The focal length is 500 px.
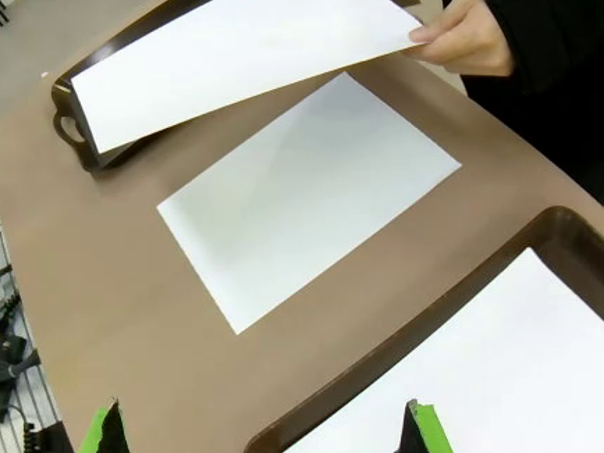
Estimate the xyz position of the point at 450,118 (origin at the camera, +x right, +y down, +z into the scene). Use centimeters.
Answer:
(17.2, -12.6, 55.9)

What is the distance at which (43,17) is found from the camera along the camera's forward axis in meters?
3.144

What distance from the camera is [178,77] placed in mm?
444

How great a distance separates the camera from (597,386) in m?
0.373

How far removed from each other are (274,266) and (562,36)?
361mm

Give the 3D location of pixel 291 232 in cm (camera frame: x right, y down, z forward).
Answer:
(-1.1, 0.7, 53.5)

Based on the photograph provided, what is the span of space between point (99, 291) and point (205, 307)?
0.148 meters

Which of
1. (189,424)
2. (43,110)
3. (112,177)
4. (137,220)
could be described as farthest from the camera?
(43,110)

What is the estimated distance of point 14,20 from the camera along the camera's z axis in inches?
130.87

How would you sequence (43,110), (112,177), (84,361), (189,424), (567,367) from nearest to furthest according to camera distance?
(567,367) → (189,424) → (84,361) → (112,177) → (43,110)

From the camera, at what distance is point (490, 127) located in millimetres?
539

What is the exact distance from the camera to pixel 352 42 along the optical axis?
1.380ft

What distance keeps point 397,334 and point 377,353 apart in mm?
24

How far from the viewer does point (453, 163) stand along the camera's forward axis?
0.529m

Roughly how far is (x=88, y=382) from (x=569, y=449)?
1.609ft

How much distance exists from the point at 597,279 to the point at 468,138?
8.32 inches

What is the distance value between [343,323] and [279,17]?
29.9cm

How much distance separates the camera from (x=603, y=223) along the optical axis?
0.437 meters

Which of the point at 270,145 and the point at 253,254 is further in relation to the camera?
the point at 270,145

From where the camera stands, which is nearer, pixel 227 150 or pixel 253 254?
pixel 253 254

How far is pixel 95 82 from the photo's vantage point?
47.9 cm

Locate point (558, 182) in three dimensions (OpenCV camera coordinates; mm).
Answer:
(271, -50, 483)

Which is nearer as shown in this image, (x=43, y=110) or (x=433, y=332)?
(x=433, y=332)
